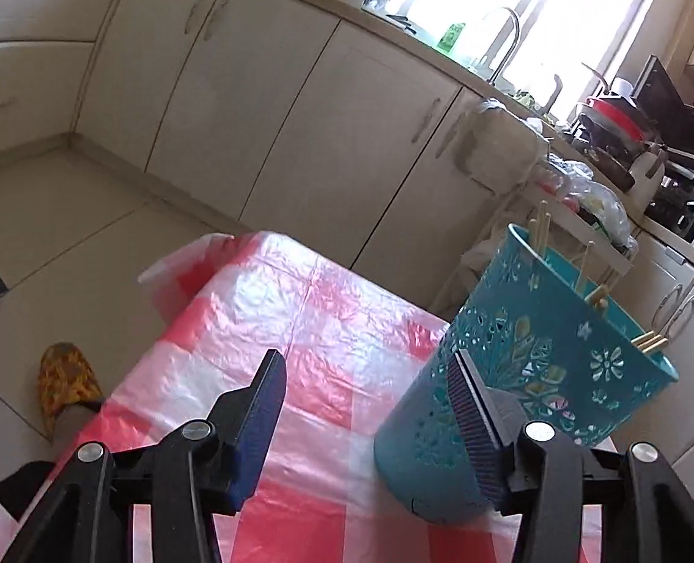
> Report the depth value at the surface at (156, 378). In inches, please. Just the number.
7.3
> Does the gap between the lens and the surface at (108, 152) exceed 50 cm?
yes
